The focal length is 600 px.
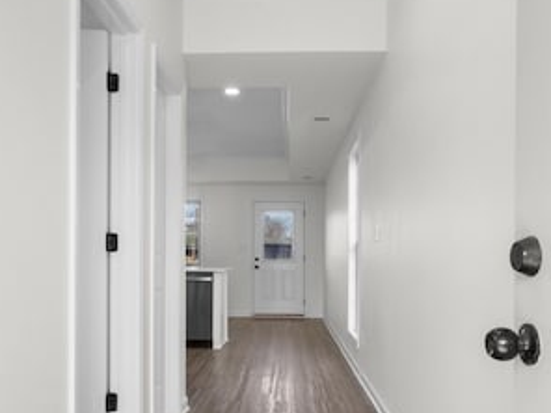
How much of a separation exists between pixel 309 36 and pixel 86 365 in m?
2.36

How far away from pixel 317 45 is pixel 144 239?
175cm

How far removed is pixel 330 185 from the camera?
339 inches

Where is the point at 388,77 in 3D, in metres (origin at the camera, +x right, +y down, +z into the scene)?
(0.67, -0.77, 3.70)

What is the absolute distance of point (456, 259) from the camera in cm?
212

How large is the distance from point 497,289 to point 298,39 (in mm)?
2457

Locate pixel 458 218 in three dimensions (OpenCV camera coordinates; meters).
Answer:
(0.64, 0.05, 2.11)

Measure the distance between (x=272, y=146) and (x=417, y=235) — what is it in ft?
20.4

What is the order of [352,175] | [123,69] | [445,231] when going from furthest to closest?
[352,175] → [123,69] → [445,231]

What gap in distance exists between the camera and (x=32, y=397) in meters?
1.52

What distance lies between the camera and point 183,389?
3.65 metres

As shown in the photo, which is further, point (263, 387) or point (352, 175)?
point (352, 175)

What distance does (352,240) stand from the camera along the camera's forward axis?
240 inches

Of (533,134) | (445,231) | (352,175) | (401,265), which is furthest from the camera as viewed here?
(352,175)

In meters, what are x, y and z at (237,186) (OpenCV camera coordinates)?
(-0.66, -0.31, 10.23)

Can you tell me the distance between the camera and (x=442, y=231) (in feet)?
7.65

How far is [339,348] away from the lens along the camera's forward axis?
6449 millimetres

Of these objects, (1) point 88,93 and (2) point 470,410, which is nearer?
(2) point 470,410

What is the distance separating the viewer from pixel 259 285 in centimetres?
1015

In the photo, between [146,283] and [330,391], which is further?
[330,391]

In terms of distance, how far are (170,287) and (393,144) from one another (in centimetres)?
153

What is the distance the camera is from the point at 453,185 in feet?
7.21

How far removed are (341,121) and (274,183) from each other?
15.1 ft
